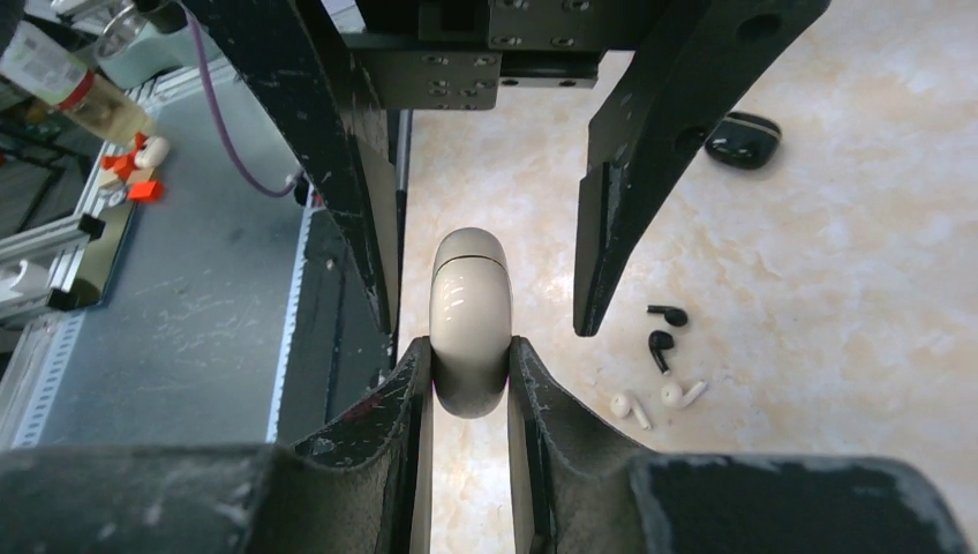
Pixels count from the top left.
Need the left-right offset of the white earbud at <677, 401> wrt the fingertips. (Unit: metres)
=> That's 0.134 m right.
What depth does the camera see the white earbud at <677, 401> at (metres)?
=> Roughly 0.343 m.
